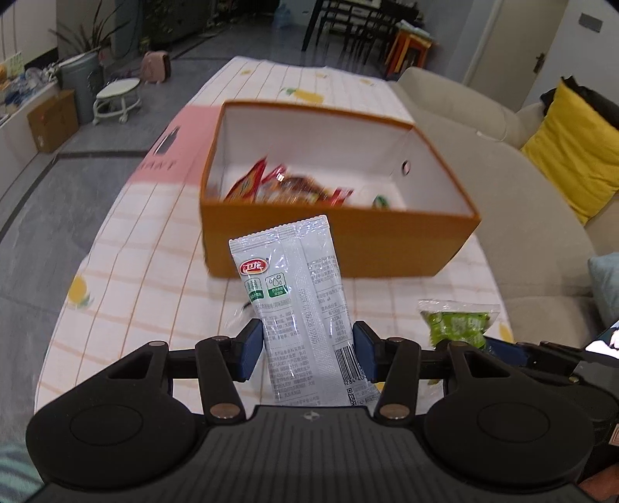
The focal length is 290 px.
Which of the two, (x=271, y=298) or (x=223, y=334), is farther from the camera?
(x=223, y=334)

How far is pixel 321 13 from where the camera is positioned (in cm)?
263.5

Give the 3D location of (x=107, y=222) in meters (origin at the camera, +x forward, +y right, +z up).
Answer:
(0.316, -0.275, 0.050)

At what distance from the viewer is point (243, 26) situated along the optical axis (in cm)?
321.9

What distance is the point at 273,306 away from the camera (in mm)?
151

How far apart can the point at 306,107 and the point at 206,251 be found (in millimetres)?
241

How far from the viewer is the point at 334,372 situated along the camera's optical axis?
0.143 m

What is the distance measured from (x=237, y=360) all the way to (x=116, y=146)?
1361 mm

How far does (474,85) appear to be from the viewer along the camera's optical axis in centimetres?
195.1

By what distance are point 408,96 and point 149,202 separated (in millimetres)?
967

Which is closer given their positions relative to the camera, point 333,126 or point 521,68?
point 333,126

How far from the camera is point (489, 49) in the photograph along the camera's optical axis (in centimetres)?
162.8

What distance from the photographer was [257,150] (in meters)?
0.405

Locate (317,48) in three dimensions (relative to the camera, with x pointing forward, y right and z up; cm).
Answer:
(274.3, 6.3, 246.8)

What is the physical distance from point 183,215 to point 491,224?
0.543m

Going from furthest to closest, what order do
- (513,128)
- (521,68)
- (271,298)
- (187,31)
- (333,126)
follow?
(187,31), (521,68), (513,128), (333,126), (271,298)

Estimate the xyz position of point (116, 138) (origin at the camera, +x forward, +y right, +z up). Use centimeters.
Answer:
(104.8, -92.0, 56.8)

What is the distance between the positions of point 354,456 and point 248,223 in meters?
0.213

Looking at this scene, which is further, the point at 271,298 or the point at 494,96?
the point at 494,96

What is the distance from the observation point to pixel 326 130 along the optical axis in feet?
1.287

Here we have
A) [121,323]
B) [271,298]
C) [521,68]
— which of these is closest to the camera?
[271,298]

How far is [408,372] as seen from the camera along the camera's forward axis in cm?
7.9

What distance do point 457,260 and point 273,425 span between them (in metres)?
0.410
